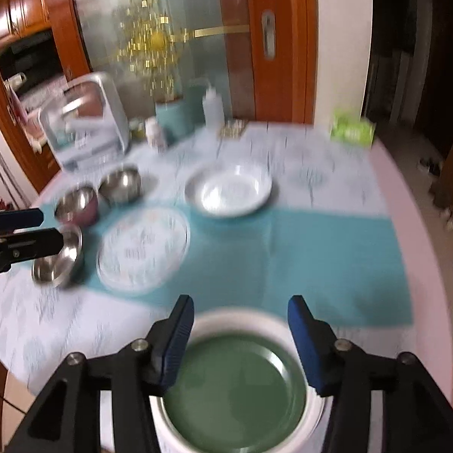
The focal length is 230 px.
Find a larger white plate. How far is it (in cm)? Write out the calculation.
Pixel: (219, 190)
Opposite edges: (184, 190), (271, 190)
Size in the image = 271 - 184 = 87 px
True size: about 17.8 cm
Depth = focal length * true size / size in the image = 230 * 17.8 / 87 = 47.1 cm
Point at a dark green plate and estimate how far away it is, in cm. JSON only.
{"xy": [236, 400], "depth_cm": 24.1}
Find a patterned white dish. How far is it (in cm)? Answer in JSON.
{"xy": [145, 246], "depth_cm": 41.3}
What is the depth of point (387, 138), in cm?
200.5
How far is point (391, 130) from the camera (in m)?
2.142
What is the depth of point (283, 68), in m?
0.541
